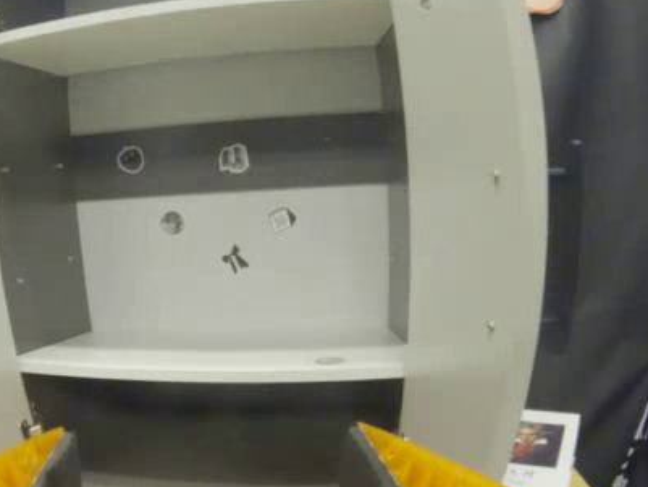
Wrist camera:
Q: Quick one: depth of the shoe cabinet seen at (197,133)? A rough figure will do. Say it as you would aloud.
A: Seventy-nine centimetres.
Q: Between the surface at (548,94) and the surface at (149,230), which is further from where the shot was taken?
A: The surface at (548,94).
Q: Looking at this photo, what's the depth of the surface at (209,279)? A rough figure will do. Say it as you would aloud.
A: Eighty-four centimetres.
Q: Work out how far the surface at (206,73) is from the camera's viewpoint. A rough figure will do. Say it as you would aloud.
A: Seventy-seven centimetres.
